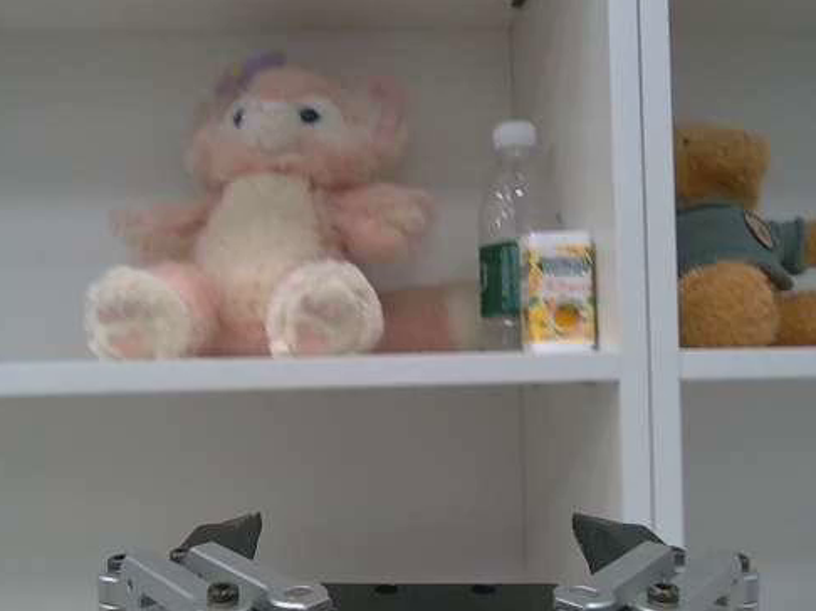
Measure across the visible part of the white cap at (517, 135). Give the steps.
Real size ≈ 3.2 cm
Endpoints: (494, 135), (536, 135)
Apparent size = 536 - 494 = 42 px
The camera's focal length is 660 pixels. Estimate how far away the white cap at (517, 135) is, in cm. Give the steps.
Distance from the camera = focal length × real size / apparent size = 660 × 3.2 / 42 = 50.3 cm
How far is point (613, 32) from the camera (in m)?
0.401
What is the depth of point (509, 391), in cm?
63.6
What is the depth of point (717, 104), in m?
0.647
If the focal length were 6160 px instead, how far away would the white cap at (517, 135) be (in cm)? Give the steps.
Distance from the camera = focal length × real size / apparent size = 6160 × 3.2 / 42 = 469.3 cm
